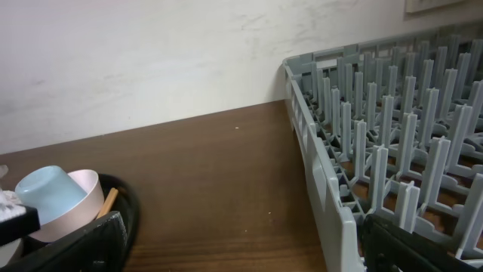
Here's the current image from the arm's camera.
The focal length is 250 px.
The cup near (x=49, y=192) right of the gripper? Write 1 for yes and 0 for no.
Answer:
0
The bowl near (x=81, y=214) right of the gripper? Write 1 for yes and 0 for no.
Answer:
0
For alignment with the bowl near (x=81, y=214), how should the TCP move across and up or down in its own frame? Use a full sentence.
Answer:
Aligning the claw with the bowl near (x=81, y=214) in the end effector's frame takes 0.216 m to the left and 0.165 m down.
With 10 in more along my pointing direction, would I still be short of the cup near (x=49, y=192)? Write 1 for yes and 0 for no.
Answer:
0
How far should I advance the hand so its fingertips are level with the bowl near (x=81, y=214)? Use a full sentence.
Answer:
Moving straight along its axis, the tool tip reaches the level of the bowl near (x=81, y=214) after 0.182 m.
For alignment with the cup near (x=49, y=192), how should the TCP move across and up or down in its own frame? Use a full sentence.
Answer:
To line the gripper up with the cup near (x=49, y=192) in its own frame, it should move 0.252 m to the left and 0.131 m down.
